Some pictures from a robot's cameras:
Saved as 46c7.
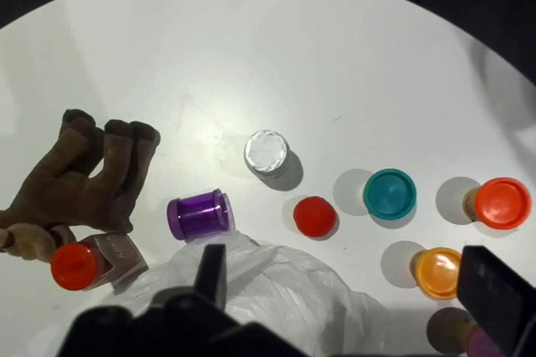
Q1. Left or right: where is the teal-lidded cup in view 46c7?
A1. Right.

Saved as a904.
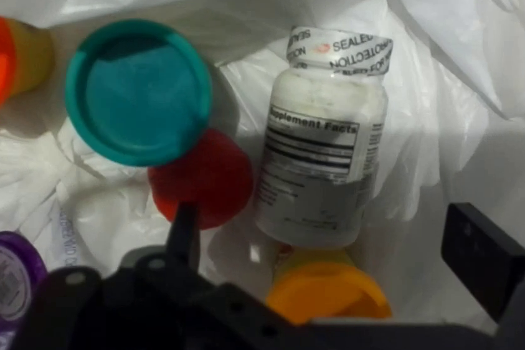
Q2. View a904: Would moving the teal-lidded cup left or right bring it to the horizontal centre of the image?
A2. Right.

